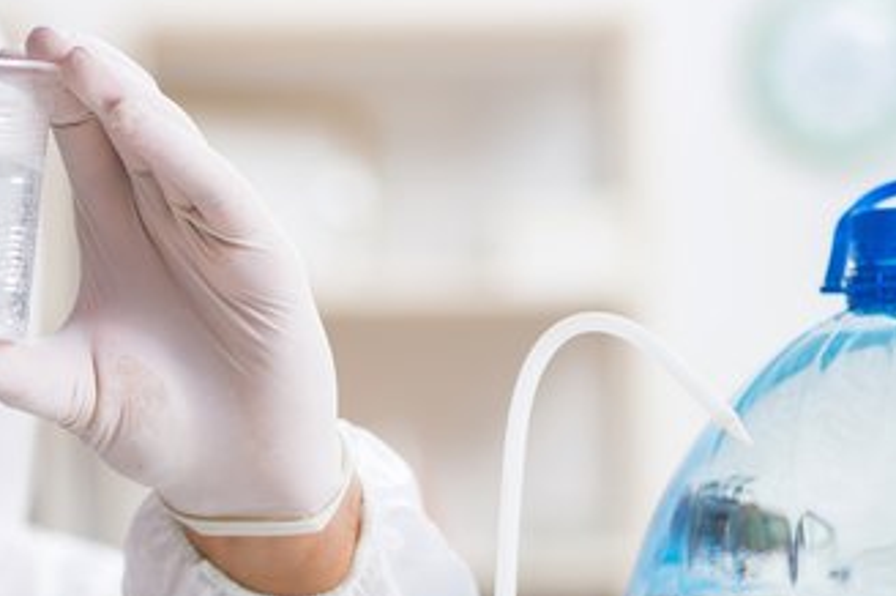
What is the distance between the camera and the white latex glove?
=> 43.7 inches.
